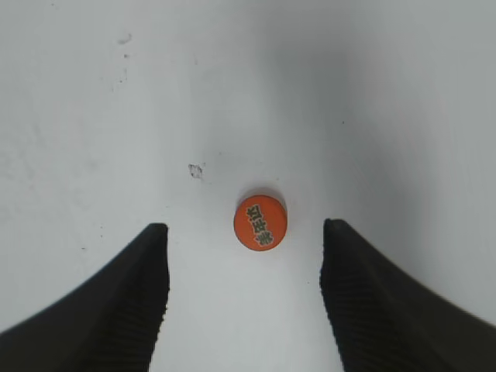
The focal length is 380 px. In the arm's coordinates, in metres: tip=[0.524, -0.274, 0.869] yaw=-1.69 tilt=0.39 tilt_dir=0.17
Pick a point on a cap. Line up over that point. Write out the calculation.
Cap: at (260, 222)
Spot straight below the gripper: (260, 214)
Gap right in the image ≈ 0.000 m
Gap up in the image ≈ -0.004 m
Image right, in the arm's axes = (cos(yaw), sin(yaw)) = (cos(-1.69), sin(-1.69)) = (-0.119, -0.993)
Image up, in the arm's axes = (-sin(yaw), cos(yaw)) = (0.993, -0.119)
Move = gap right * image right + gap up * image up = 0.000 * (-0.119, -0.993) + (-0.004) * (0.993, -0.119) = (-0.004, 0.000) m
Goal = tip + move = (0.524, -0.274) + (-0.004, 0.000) = (0.520, -0.274) m
Distance to move = sqrt((-0.004)^2 + 0.000^2) = 0.004 m
Lined up already (within 0.02 m)? 0.004 < 0.02, so yes
